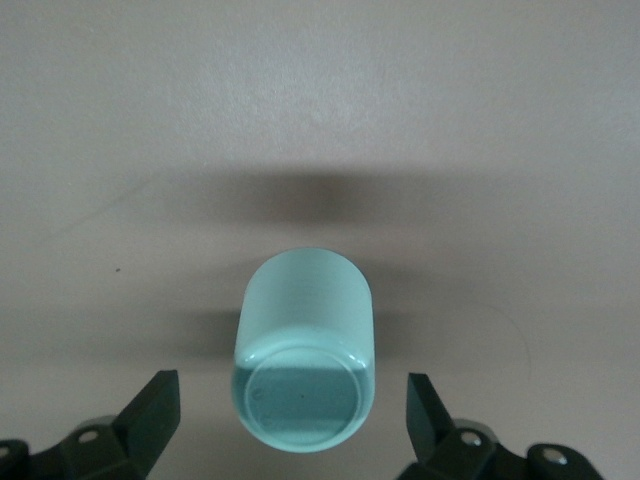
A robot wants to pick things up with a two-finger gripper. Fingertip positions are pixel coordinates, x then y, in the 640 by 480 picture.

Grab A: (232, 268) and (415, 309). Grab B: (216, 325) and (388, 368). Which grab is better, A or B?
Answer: B

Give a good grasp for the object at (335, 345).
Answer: [[217, 338], [390, 350]]

